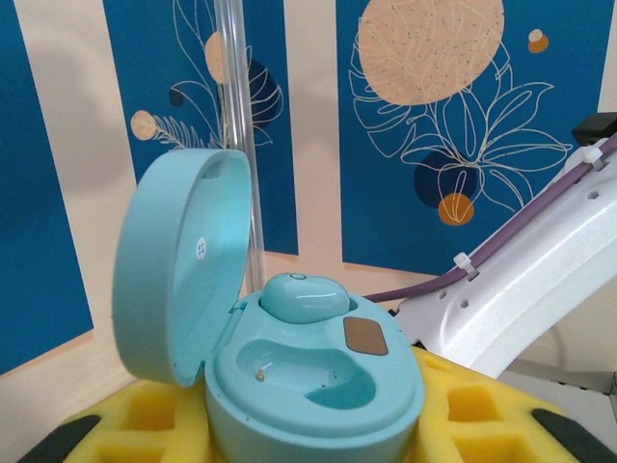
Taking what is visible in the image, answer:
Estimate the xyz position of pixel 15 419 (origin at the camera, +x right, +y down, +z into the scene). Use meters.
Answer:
(-0.404, 0.259, 0.518)

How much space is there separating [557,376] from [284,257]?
58.7 cm

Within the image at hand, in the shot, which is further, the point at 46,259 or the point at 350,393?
the point at 46,259

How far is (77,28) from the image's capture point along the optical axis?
0.541 meters

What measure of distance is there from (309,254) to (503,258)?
654 millimetres

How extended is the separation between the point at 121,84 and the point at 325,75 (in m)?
0.365

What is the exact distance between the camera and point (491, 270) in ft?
0.731

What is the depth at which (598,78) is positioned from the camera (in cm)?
53.9

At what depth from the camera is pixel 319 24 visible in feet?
2.348

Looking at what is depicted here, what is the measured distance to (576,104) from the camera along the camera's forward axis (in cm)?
55.9

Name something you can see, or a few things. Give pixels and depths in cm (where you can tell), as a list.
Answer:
- charging case [319,386]: 7.4 cm
- purple cable [511,231]

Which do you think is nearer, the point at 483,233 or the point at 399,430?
the point at 399,430

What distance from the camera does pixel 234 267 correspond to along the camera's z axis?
10.6 cm

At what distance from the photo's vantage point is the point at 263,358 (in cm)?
7.8

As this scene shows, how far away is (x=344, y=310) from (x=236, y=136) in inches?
31.73

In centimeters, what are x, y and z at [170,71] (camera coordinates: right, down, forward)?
(-25.4, -29.1, 69.0)

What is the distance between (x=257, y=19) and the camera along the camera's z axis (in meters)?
0.772

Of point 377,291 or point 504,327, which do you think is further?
point 377,291
